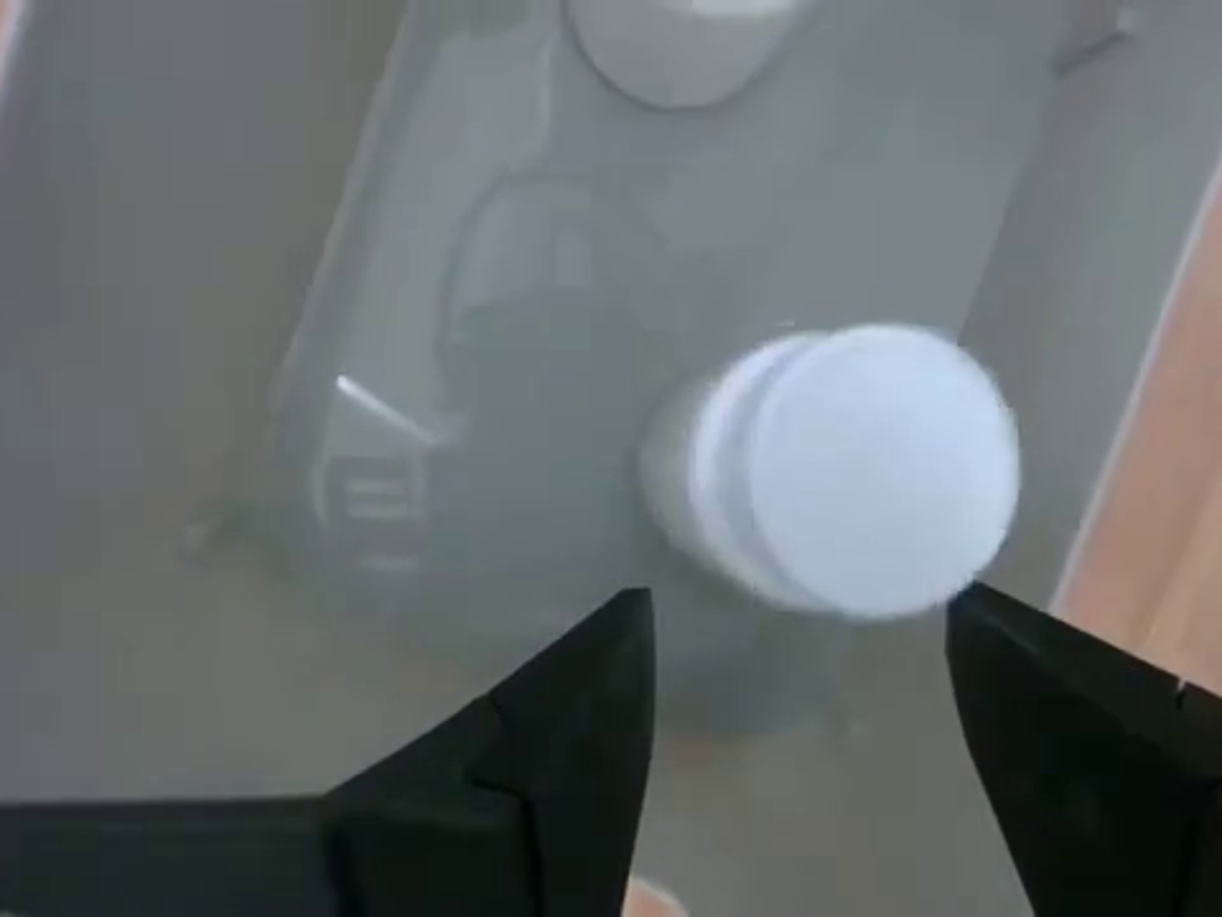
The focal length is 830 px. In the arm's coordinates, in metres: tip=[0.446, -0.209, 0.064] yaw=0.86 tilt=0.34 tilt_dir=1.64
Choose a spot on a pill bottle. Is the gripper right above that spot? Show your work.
Pill bottle: at (836, 477)
Where the gripper would land: (704, 535)
Error right in the picture ≈ 0.001 m
Error up in the picture ≈ 0.019 m
Picture right, in the arm's axes = (cos(yaw), sin(yaw)) = (cos(0.86), sin(0.86)) = (0.652, 0.758)
Picture up, in the arm's axes = (-sin(yaw), cos(yaw)) = (-0.758, 0.652)
Move = error right × picture right + error up × picture up = 0.001 × (0.652, 0.758) + 0.019 × (-0.758, 0.652) = (-0.014, 0.013) m
Target = tip + move = (0.446, -0.209) + (-0.014, 0.013) = (0.432, -0.196) m
Distance to move = √((-0.014)² + 0.013²) = 0.019 m
Lined up (within 0.02 m)? 0.019 < 0.02, so yes
